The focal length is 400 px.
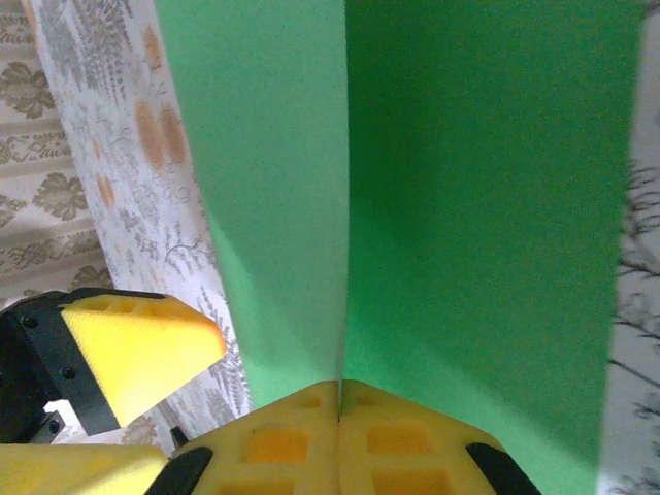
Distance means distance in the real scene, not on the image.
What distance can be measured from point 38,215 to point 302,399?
2.052 feet

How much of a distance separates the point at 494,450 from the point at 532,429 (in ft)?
0.104

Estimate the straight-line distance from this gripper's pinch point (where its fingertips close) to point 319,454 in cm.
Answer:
3.3

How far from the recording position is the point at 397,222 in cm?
9.8

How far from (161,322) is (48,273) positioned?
21.08 inches

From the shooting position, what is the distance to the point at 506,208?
0.246 feet

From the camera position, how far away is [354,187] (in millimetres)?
107

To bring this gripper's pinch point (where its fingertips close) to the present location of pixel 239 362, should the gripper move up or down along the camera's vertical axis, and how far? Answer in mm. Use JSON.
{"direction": "down", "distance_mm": 30}

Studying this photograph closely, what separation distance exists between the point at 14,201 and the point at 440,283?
0.636 meters

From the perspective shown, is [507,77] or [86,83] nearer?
[507,77]

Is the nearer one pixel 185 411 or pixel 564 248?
pixel 564 248

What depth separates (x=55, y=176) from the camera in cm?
55.6

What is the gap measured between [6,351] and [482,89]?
0.601 ft

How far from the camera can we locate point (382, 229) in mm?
103

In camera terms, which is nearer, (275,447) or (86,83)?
(275,447)

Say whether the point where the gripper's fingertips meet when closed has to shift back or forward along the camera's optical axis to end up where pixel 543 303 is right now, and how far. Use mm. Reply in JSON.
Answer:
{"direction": "back", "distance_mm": 18}

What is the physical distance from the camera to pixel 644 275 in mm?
61

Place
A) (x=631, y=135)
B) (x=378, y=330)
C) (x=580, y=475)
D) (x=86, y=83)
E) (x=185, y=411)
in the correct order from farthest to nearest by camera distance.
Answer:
(x=185, y=411), (x=86, y=83), (x=378, y=330), (x=580, y=475), (x=631, y=135)

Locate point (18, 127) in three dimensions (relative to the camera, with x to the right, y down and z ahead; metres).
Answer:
(-0.413, -0.157, 0.521)

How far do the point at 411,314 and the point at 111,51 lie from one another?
24.6 cm

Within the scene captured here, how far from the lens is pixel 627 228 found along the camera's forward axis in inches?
2.40

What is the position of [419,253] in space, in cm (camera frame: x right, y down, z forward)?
(2.0, 0.1, 9.6)

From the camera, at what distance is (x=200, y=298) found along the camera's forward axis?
0.820 feet

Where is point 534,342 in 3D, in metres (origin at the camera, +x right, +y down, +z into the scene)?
(0.040, 0.019, 0.079)

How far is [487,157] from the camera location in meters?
0.075

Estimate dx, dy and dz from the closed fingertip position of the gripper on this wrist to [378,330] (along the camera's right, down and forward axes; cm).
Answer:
(1.2, -1.1, 2.4)

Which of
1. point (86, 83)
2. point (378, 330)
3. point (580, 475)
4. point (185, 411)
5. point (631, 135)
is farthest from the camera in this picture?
point (185, 411)
